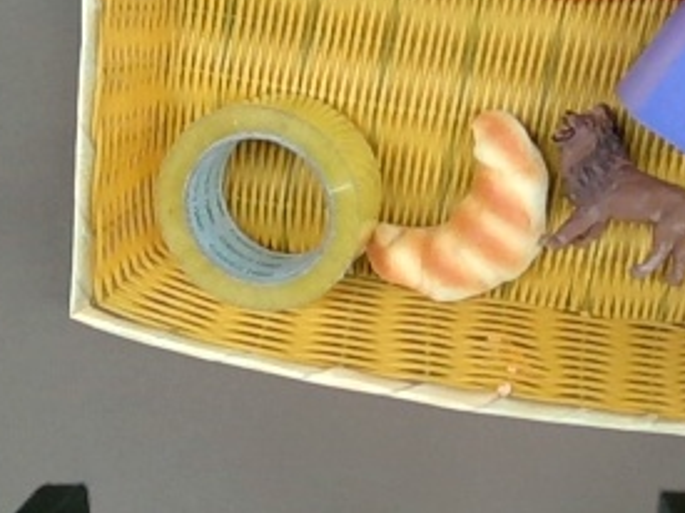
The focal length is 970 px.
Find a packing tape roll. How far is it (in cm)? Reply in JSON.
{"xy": [222, 257], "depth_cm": 52.1}
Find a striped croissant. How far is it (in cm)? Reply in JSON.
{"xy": [481, 247], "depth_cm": 51.6}
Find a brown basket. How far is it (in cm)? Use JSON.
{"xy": [586, 344], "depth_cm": 54.0}
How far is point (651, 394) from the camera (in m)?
0.513
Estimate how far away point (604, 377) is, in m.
0.522
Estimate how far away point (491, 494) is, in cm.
60.1
